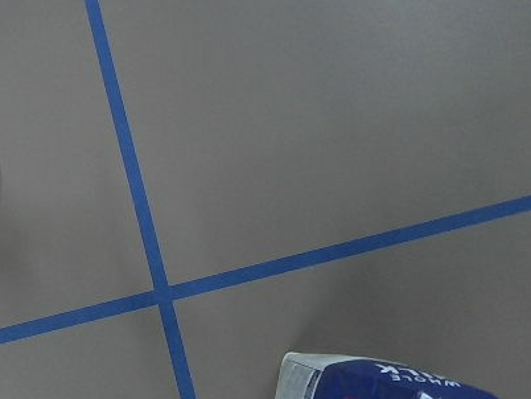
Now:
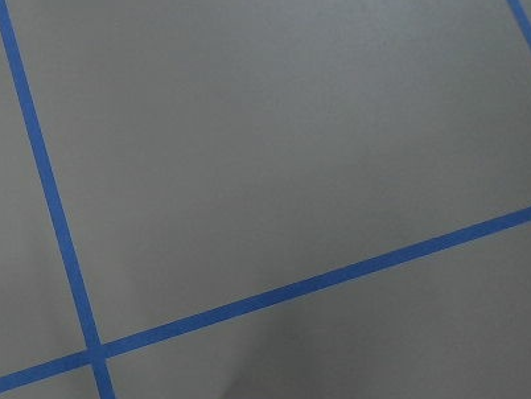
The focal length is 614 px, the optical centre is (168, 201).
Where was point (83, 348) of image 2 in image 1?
[150, 288]
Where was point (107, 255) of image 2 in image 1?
[178, 196]
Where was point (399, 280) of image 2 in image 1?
[482, 239]
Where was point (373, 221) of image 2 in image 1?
[457, 176]
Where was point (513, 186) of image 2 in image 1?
out of view
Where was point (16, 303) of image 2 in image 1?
[84, 239]
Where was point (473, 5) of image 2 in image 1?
out of view
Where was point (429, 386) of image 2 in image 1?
[508, 349]
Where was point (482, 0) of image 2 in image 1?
out of view
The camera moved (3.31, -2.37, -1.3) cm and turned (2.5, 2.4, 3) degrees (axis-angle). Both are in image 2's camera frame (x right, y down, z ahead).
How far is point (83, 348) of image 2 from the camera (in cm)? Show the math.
In image 1: (150, 288)
Lens distortion: small
Without the rotation = (150, 288) rotated by (-2.5, -2.4, -3) degrees = (129, 317)
Shift in x = 129 − 83 = 46 px
Pixels from centre = 129 − 168 = -39 px
Depth = (focal length × move right − pixels from centre × move ahead) / shift = (614 × 3.31 − (-39) × (-1.3)) / 46 = (2032.34 − 50.7) / 46 = 1981.64 / 46 = 43.1 cm
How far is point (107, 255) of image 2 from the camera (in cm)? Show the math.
In image 1: (178, 196)
Lens distortion: small
Without the rotation = (178, 196) rotated by (-2.5, -2.4, -3) degrees = (153, 223)
Shift in x = 153 − 107 = 46 px
Pixels from centre = 153 − 168 = -15 px
Depth = (focal length × move right − pixels from centre × move ahead) / shift = (614 × 3.31 − (-15) × (-1.3)) / 46 = (2032.34 − 19.5) / 46 = 2012.84 / 46 = 43.8 cm
